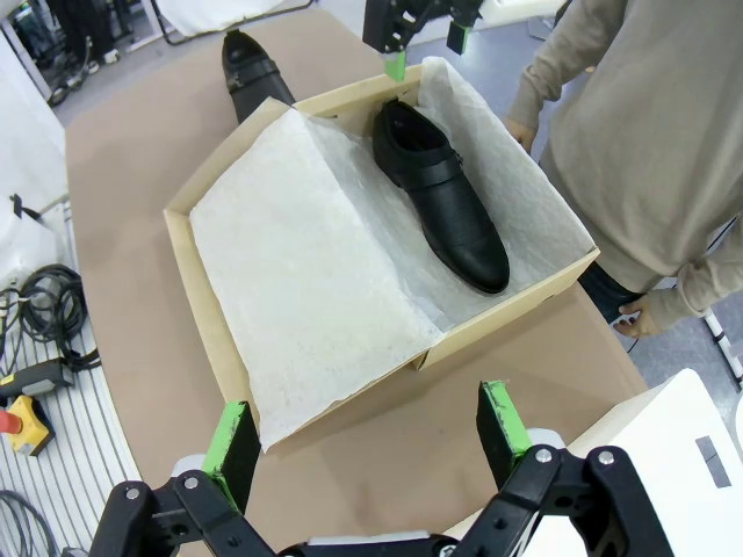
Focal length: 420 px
**Question:** Whats the length of the shoe located at x=413, y=153
Report lengths in inches. No need to be exact. Answer in a sentence.
**Answer:** The object referred to as the shoe located at x=413, y=153 is roughly 11 inches long.

**Question:** Determine the physical width of the shoe located at x=413, y=153. Report lengths in inches. No need to be exact. Answer in a sentence.
**Answer:** A gripper closing on the shoe located at x=413, y=153 needs an opening of about 3 inches.

**Question:** Tell me the distance from the viewpoint to the tan box. Report lengths in inches. No need to be exact. Answer in a sentence.
**Answer:** Relative to the camera, the tan box sits at a depth of 20 inches.

